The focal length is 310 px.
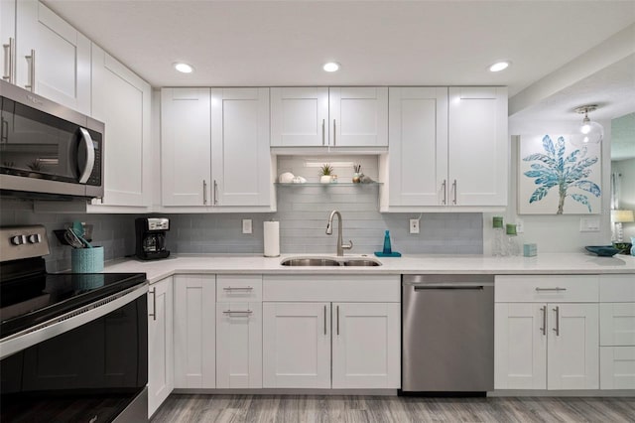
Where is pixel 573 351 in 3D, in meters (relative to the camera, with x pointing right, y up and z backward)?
(1.74, -0.95, -2.12)

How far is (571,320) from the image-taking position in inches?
83.3

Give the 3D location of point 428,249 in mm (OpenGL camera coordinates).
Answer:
(984, -340, -2775)

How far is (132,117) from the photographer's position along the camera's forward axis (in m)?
2.19

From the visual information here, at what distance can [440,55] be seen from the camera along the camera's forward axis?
1965 millimetres

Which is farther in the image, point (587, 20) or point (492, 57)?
point (492, 57)

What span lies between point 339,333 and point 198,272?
105cm

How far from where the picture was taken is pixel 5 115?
1.15 meters

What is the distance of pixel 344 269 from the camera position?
6.97 ft

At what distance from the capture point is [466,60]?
6.66 ft

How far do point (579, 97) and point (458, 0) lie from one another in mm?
1477

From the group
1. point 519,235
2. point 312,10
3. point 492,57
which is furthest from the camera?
point 519,235

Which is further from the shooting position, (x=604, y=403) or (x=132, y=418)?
(x=604, y=403)

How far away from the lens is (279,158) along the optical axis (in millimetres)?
2787

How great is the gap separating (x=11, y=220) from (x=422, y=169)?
2572 millimetres

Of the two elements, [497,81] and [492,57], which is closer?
[492,57]

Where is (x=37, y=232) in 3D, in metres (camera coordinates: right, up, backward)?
(-1.51, -0.11, -1.68)

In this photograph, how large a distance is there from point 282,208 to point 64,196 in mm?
1576

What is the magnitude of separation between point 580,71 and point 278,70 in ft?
6.42

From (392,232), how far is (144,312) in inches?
77.7

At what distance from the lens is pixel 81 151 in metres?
1.50

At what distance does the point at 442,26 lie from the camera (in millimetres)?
1663

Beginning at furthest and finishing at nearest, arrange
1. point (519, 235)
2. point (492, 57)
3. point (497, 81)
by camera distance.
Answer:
1. point (519, 235)
2. point (497, 81)
3. point (492, 57)
